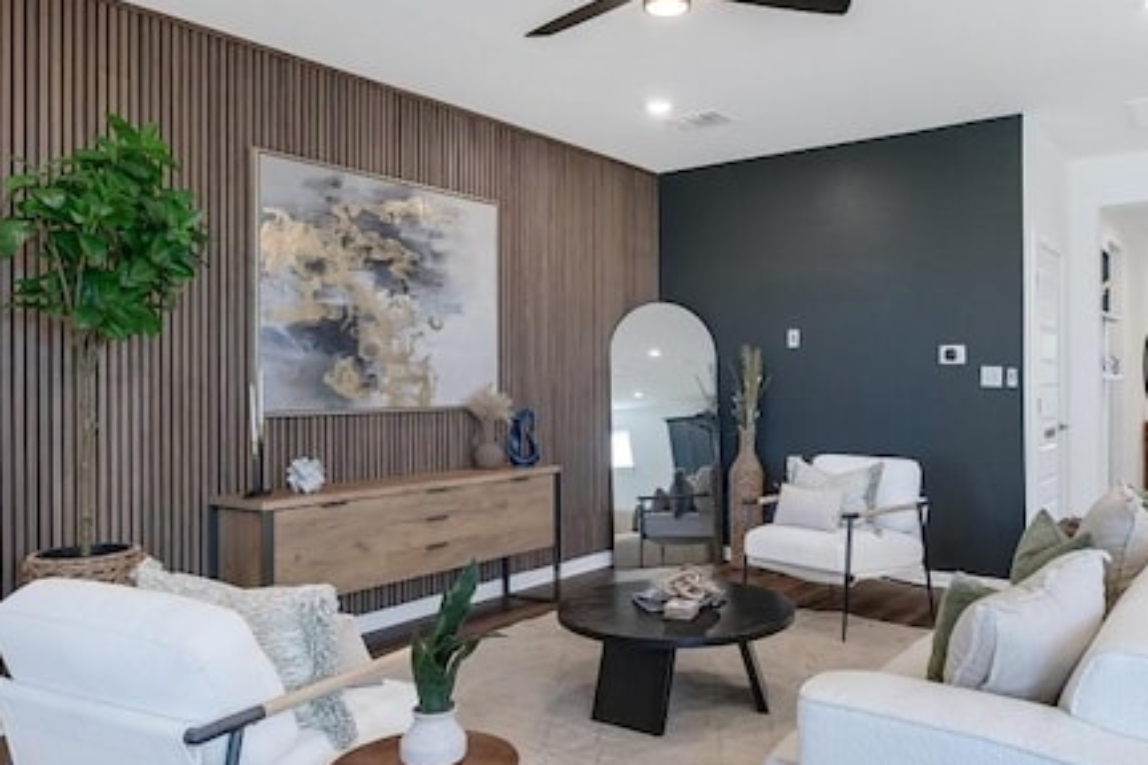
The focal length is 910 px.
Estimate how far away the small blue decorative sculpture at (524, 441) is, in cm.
511.3
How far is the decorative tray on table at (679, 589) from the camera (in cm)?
346.1
